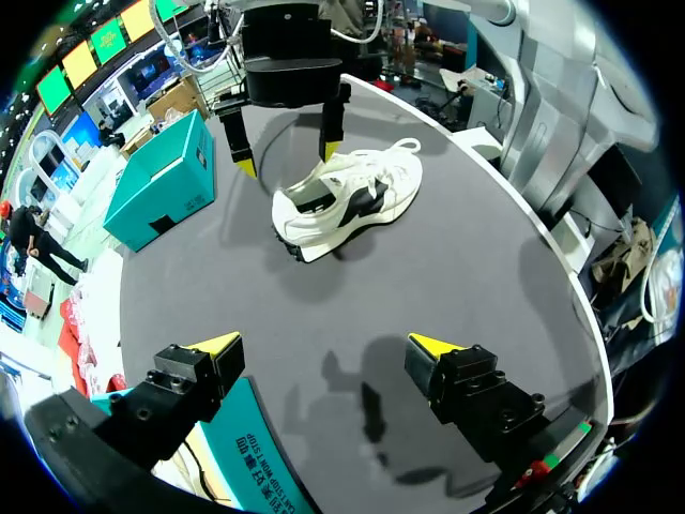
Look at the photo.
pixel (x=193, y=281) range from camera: 38.5 cm.
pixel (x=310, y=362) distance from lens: 29.5 cm.
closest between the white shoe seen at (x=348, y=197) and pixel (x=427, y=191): The white shoe seen at (x=348, y=197).
